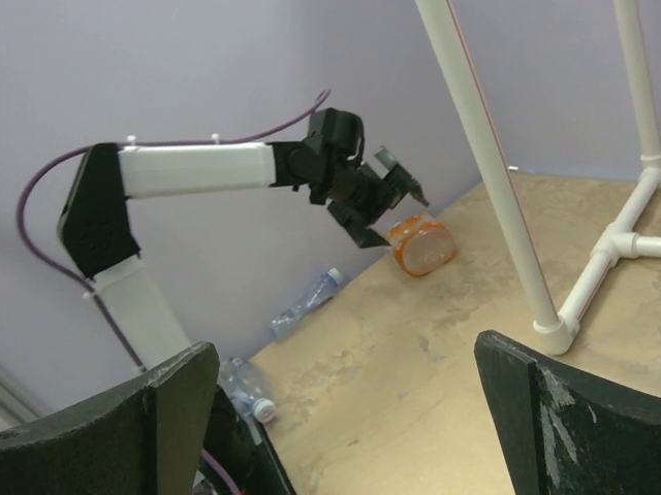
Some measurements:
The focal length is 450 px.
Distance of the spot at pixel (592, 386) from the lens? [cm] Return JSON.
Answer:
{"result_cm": 8.4}
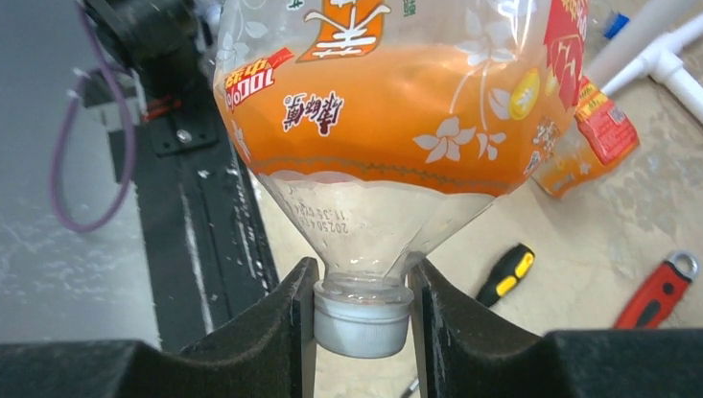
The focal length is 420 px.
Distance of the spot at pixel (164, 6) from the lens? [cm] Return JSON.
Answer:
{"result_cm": 34.5}
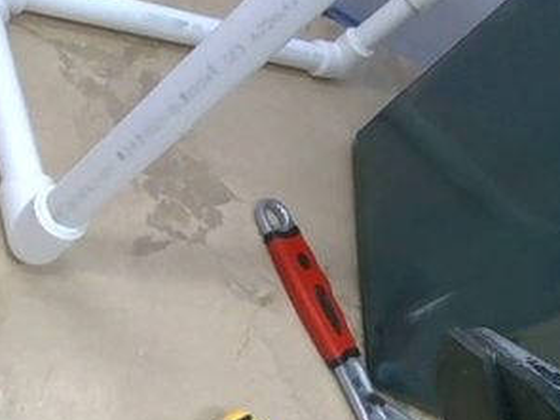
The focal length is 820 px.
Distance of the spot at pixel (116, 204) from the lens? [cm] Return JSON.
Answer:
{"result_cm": 53.9}
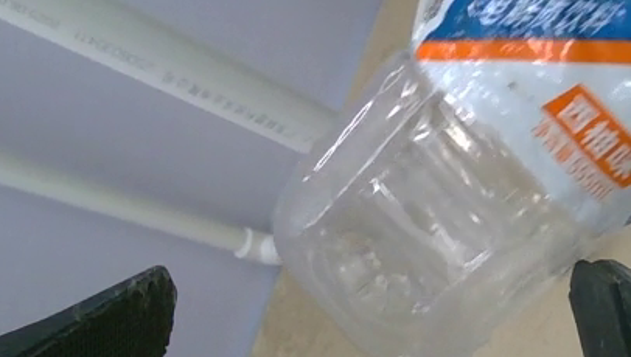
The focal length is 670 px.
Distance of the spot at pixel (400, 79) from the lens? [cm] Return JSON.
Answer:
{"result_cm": 13.5}
